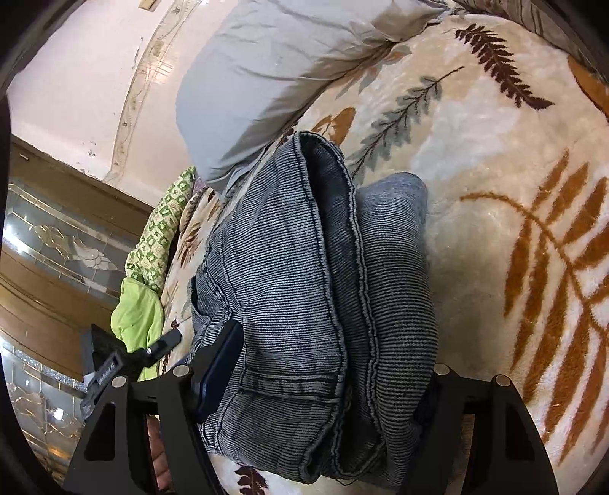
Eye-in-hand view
how much further back is point [152, 296] compared to point [289, 454]
No need to be exact.
about 57 centimetres
From the camera, how far is point [316, 268]? No need to be exact.
about 9 centimetres
What's the depth of point [483, 355] in this frame? No need to be exact.
about 8 centimetres
farther from camera: point [127, 328] or point [446, 164]?
point [127, 328]
Is distance camera to point [276, 296] smaller than 23 centimetres?
yes
